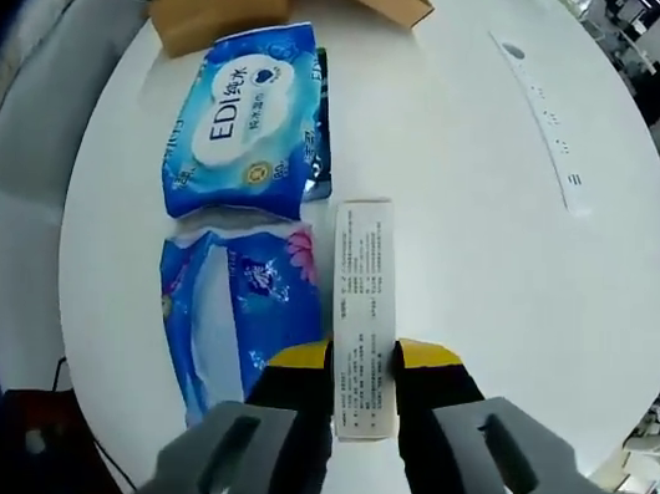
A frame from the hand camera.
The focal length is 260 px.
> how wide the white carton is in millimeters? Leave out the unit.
29
